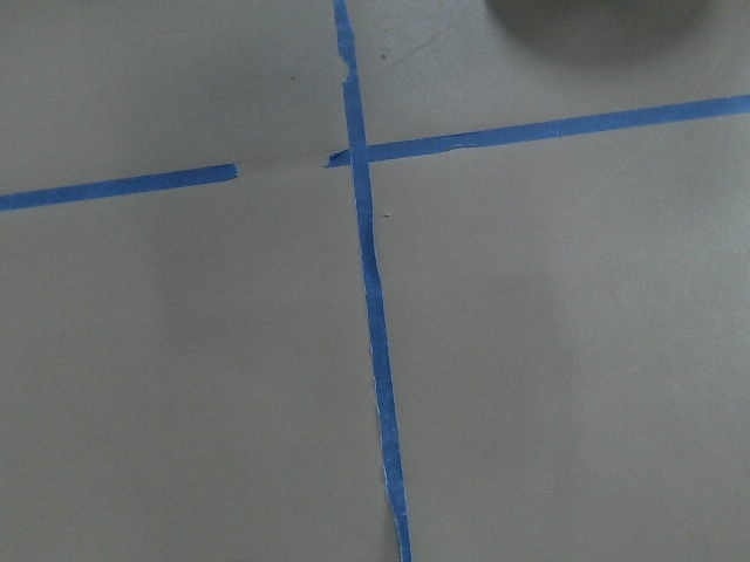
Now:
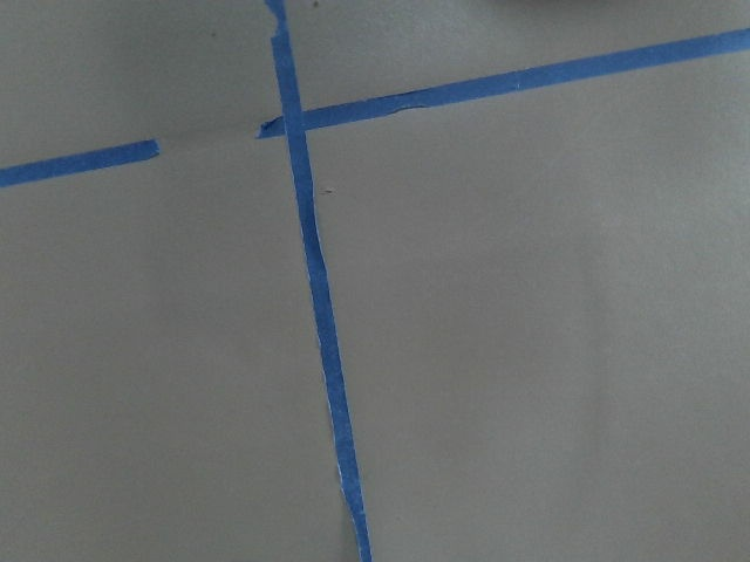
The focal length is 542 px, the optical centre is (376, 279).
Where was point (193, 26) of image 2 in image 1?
[275, 69]
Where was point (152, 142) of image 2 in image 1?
[232, 166]
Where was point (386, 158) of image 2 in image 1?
[439, 189]
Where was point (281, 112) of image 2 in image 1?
[348, 146]
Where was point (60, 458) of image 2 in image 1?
[122, 450]
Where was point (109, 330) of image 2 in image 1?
[179, 332]
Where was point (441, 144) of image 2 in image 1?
[488, 179]
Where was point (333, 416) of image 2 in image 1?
[381, 420]
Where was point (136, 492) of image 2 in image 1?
[192, 486]
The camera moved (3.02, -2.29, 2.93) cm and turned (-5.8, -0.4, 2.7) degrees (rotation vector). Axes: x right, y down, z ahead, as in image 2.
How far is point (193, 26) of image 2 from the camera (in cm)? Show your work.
Same point in image 1: (275, 69)
Lens distortion: small
Without the rotation = (275, 69) rotated by (5.8, 0.4, -2.7) degrees = (263, 9)
Parallax in x = 263 - 193 = 70 px
Pixels from centre = 263 - 376 = -113 px
Depth = (focal length * move right - pixels from centre * move ahead) / parallax = (542 * 3.02 - (-113) * 2.93) / 70 = (1636.84 - (-331.09)) / 70 = 1967.93 / 70 = 28.1 cm
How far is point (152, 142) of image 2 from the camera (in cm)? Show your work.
Same point in image 1: (232, 166)
Lens distortion: small
Without the rotation = (232, 166) rotated by (5.8, 0.4, -2.7) degrees = (226, 115)
Parallax in x = 226 - 152 = 74 px
Pixels from centre = 226 - 376 = -150 px
Depth = (focal length * move right - pixels from centre * move ahead) / parallax = (542 * 3.02 - (-150) * 2.93) / 74 = (1636.84 - (-439.5)) / 74 = 2076.34 / 74 = 28.1 cm
